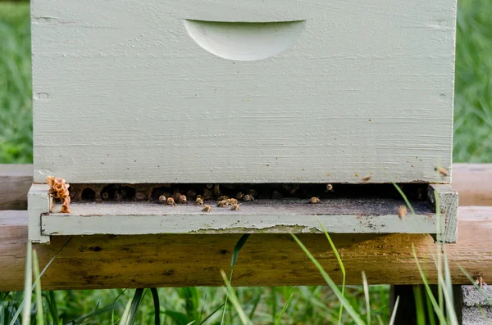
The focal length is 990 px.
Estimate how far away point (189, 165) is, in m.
0.975
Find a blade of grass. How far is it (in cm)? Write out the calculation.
Pixel: (444, 246)
Opposite edges: (435, 191), (452, 304)
Apparent span = sqrt((452 - 435)^2 + (304 - 191)^2) = 114 px
True span ≈ 9.8 cm
Distance = focal length * true span / apparent span = 990 * 9.8 / 114 = 85.1 cm
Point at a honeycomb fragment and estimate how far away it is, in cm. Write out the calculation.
Pixel: (60, 191)
Opposite edges: (52, 176), (69, 212)
Apparent span = sqrt((69 - 52)^2 + (212 - 176)^2) = 40 px
True span ≈ 3.8 cm
Distance = focal length * true span / apparent span = 990 * 3.8 / 40 = 94.0 cm
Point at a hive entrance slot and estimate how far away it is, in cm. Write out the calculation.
Pixel: (243, 191)
Opposite edges: (70, 193), (425, 191)
Apparent span = sqrt((425 - 70)^2 + (193 - 191)^2) = 355 px
True span ≈ 37.2 cm
Distance = focal length * true span / apparent span = 990 * 37.2 / 355 = 103.7 cm
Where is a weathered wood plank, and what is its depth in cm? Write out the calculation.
Pixel: (241, 218)
Opposite edges: (41, 218), (435, 218)
Apparent span = 435 - 41 = 394 px
True span ≈ 37.2 cm
Distance = focal length * true span / apparent span = 990 * 37.2 / 394 = 93.5 cm
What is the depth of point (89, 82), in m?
0.959
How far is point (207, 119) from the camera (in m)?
0.968
